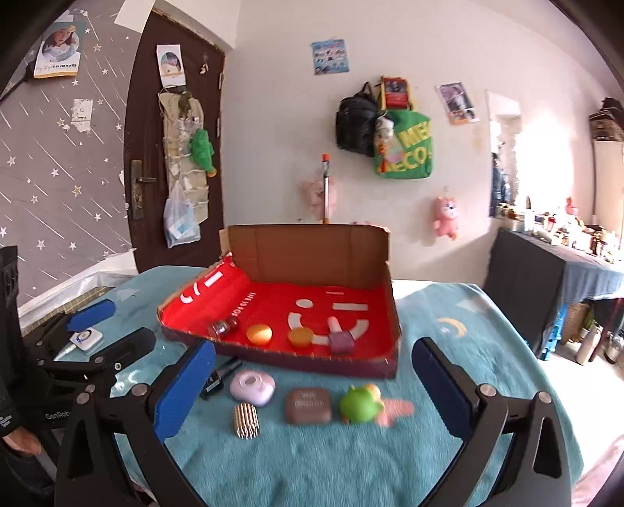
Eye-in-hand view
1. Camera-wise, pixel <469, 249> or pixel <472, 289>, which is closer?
Pixel <472, 289>
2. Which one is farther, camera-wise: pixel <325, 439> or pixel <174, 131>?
Pixel <174, 131>
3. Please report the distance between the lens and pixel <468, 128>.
40.4 in
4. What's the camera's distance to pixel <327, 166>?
46.8 in
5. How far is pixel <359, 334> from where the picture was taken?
14.3 in
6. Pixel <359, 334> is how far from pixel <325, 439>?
7.5 in
